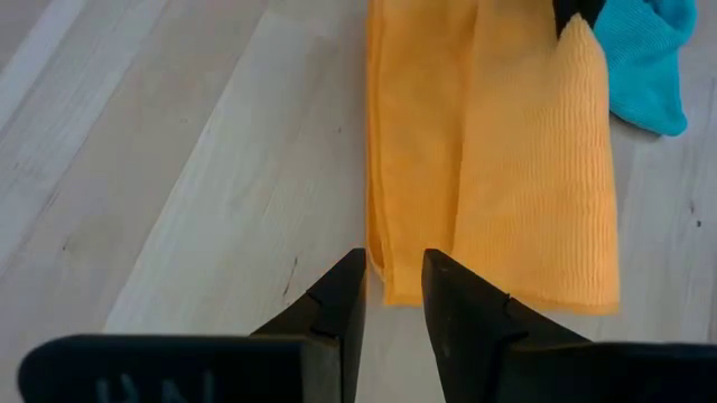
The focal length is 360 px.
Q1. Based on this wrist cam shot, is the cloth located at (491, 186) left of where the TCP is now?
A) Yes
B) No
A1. B

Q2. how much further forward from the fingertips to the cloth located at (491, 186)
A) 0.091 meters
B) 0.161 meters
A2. A

